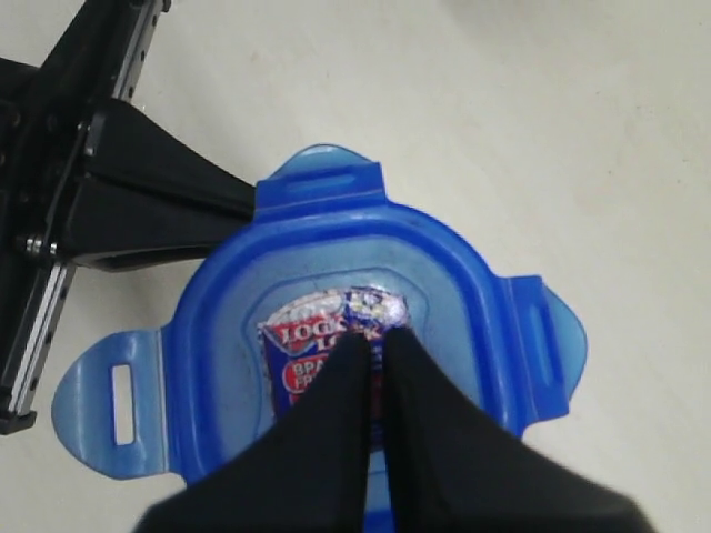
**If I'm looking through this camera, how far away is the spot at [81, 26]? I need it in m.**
That's 0.205 m.

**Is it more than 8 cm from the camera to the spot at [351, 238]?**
yes

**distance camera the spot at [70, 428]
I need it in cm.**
Somewhere near 14.4 cm.

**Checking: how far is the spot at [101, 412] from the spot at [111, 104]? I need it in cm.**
Best guess: 10.7 cm.

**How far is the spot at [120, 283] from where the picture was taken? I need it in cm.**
Maybe 32.2 cm.

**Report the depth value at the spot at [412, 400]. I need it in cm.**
That's 8.5 cm.

